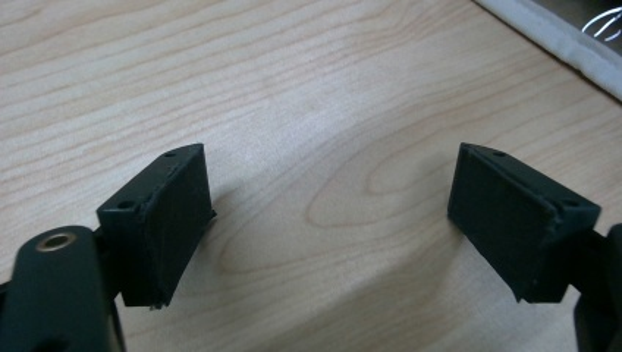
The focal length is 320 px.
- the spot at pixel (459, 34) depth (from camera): 13 centimeters
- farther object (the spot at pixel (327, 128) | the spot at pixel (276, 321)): the spot at pixel (327, 128)
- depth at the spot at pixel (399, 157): 11 centimeters
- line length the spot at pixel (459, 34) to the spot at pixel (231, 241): 12 centimeters
